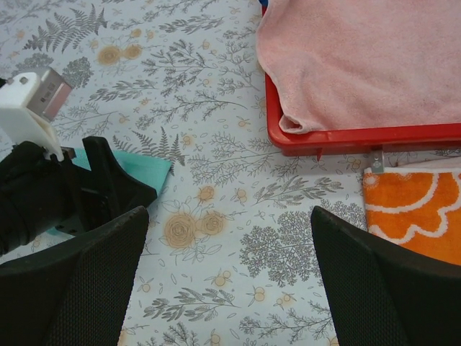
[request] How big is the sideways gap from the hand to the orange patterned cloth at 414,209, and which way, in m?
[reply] Looks like 0.200 metres to the right.
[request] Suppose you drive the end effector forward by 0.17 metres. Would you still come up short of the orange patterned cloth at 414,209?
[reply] No
